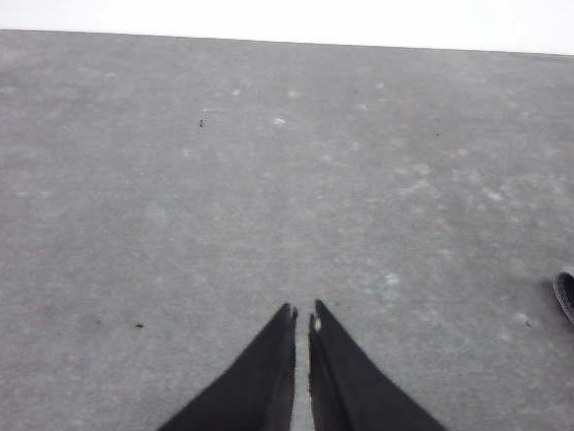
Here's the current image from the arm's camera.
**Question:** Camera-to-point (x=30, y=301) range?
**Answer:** 268 mm

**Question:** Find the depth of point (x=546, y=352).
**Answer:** 254 mm

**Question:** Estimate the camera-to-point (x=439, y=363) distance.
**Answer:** 246 mm

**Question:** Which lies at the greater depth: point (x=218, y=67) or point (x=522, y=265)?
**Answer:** Point (x=218, y=67)

